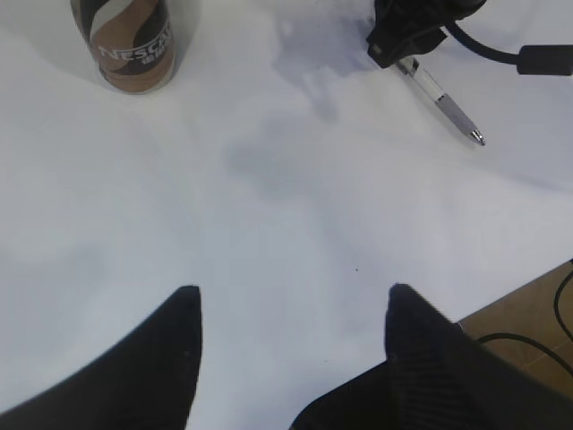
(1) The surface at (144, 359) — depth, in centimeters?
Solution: Somewhere near 8 centimeters.
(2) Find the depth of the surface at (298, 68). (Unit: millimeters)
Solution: Estimated at 368 millimeters.
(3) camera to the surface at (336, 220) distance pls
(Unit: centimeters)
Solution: I'd say 35 centimeters.
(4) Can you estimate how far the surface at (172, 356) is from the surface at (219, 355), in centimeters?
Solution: Somewhere around 23 centimeters.
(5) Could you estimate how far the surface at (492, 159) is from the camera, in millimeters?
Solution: Looks like 383 millimeters.
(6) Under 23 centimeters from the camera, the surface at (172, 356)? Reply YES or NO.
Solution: YES
